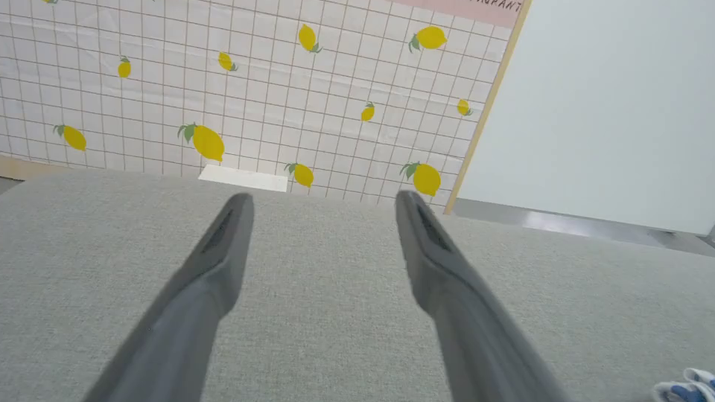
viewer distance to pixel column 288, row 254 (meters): 0.328
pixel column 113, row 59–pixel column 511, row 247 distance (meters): 0.870
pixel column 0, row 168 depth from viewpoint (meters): 0.821
